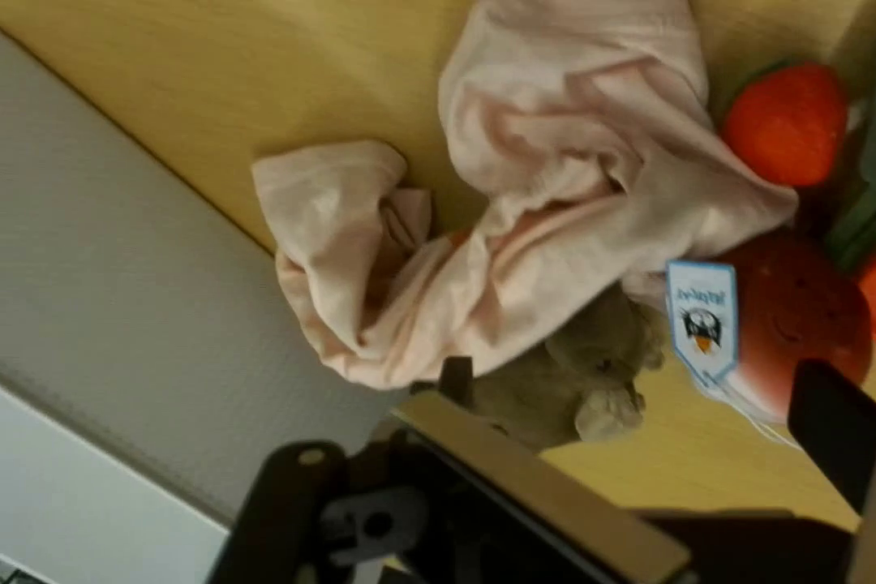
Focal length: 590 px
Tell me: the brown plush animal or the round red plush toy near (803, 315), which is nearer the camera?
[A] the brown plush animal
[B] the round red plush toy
[B]

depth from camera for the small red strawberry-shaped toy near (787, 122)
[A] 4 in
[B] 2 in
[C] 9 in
[C]

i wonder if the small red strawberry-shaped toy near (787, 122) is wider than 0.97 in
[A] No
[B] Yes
[B]

